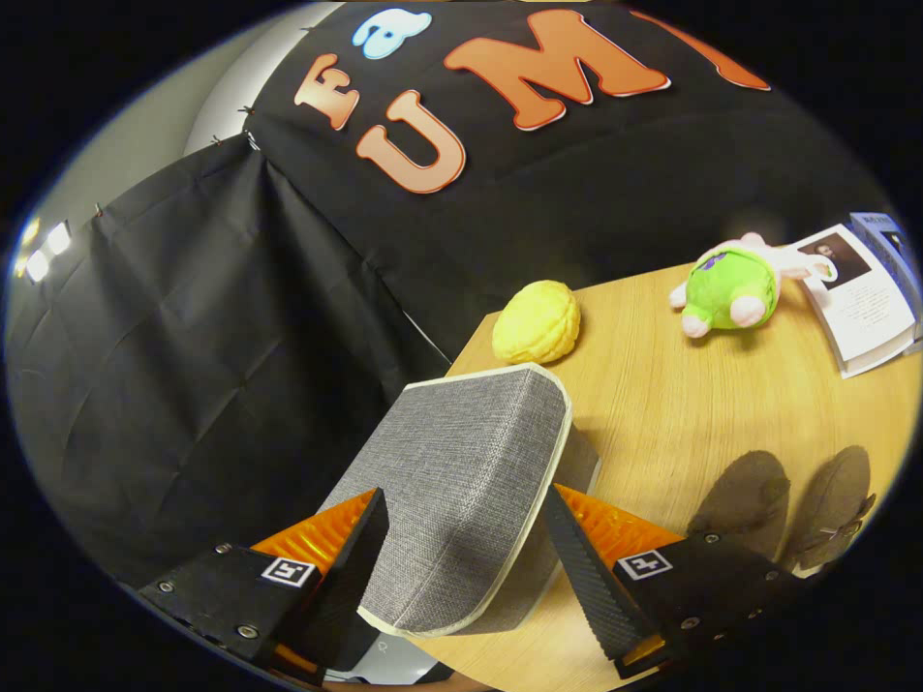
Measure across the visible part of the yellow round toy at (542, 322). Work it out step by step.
Real span ≈ 14.5 cm
Edges: (494, 322), (580, 322)
Span in the image = 580 − 494 = 86 px
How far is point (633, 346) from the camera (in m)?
0.433
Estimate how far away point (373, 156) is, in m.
0.643
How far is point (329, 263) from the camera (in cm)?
87.8
